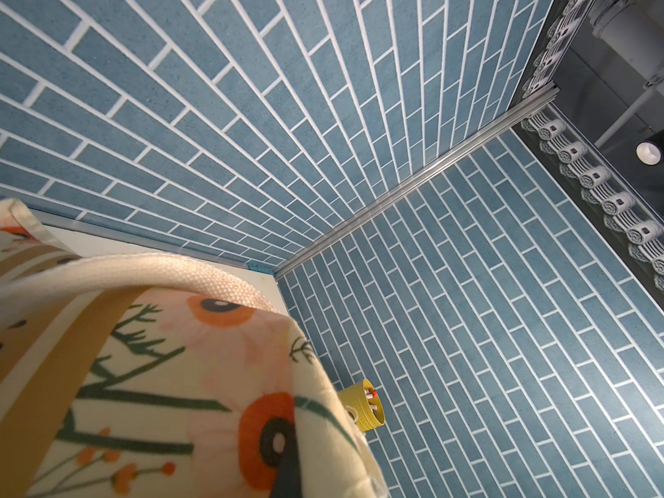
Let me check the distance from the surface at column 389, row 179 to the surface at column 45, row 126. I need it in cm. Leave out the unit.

74.4

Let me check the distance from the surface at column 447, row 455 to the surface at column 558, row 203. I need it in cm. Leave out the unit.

70.6

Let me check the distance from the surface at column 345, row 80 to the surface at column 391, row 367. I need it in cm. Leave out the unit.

72.9

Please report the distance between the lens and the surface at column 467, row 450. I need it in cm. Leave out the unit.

76.7

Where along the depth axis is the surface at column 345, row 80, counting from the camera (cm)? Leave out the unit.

47.7

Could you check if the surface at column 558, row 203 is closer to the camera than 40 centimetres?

No.

